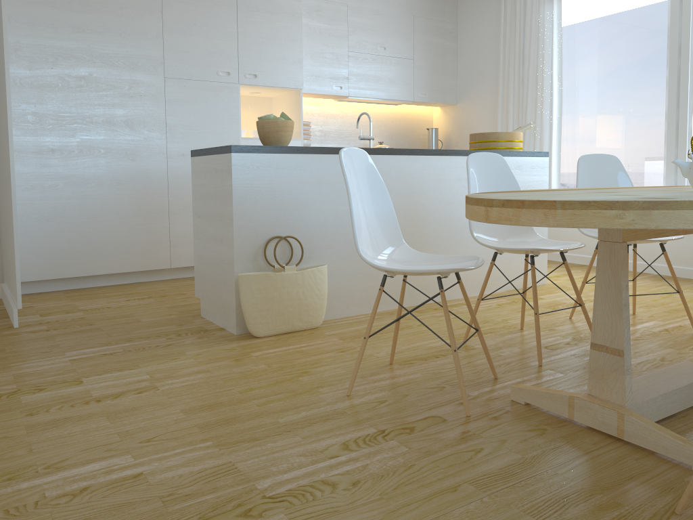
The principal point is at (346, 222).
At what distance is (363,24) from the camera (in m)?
5.72

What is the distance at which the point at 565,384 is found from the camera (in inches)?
88.8

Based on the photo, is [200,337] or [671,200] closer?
[671,200]

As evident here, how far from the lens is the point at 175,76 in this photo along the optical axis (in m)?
4.57

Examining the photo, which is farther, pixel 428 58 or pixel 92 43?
pixel 428 58

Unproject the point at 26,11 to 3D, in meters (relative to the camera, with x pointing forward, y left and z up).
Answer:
(4.00, 2.13, 1.40)

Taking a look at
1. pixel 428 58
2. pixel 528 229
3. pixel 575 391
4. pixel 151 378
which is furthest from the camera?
pixel 428 58

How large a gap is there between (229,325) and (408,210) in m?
1.24

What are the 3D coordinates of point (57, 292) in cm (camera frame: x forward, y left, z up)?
(420, 202, -50)

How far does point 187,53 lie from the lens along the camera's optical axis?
4.60 metres

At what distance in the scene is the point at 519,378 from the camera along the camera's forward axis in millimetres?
2328

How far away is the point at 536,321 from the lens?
252 centimetres

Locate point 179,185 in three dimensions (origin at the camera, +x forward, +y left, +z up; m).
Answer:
(4.63, 1.29, 0.28)

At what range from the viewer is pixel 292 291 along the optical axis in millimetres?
3003

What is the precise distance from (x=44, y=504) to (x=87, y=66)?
346 cm

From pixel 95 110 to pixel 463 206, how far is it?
2666 mm

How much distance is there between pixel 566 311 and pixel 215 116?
2.98 meters

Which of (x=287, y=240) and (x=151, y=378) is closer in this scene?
(x=151, y=378)

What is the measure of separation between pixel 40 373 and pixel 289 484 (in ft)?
4.69

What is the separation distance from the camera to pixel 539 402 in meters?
2.00

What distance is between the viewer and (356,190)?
2.26m

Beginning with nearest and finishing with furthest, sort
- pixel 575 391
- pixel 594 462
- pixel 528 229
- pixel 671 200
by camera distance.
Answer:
pixel 671 200, pixel 594 462, pixel 575 391, pixel 528 229

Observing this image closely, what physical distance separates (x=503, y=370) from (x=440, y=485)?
38.7 inches
